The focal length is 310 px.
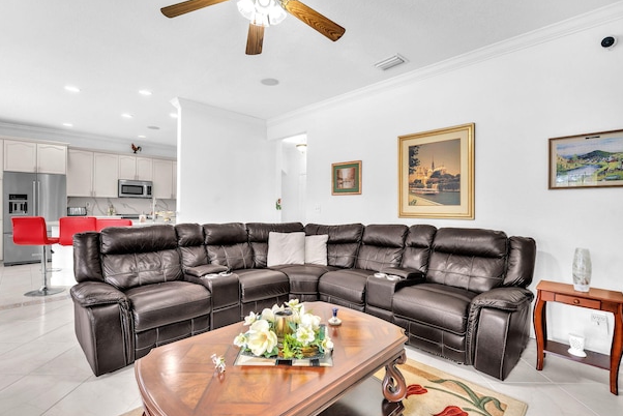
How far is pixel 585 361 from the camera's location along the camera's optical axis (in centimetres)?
214

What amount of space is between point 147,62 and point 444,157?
350cm

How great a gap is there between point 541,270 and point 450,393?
5.25ft

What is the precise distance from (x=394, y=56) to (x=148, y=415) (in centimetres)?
354

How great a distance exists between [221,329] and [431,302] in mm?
1634

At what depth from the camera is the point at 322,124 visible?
4.84m

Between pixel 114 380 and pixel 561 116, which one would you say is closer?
pixel 114 380

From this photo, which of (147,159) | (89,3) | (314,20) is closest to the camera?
(314,20)

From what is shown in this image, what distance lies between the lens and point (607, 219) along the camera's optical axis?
8.26 ft

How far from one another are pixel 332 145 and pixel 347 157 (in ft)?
1.17

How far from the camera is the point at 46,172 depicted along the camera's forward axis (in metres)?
6.23

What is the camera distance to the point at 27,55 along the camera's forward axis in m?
3.27

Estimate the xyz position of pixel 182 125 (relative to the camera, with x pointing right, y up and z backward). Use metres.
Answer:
(-1.94, 1.24, -4.61)

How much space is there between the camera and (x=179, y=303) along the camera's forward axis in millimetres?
2566

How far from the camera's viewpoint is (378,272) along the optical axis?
3.32 meters

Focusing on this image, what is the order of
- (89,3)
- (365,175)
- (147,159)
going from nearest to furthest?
(89,3), (365,175), (147,159)

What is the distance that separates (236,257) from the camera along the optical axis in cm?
373

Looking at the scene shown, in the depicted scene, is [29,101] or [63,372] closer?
[63,372]

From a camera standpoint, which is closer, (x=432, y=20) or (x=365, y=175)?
(x=432, y=20)

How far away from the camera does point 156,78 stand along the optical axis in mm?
3817

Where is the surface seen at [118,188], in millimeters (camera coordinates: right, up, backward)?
(-4549, 454, -7226)

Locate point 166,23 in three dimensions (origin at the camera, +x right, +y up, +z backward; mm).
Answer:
(-1275, 1622, -2686)

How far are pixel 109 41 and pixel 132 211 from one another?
5.67 meters
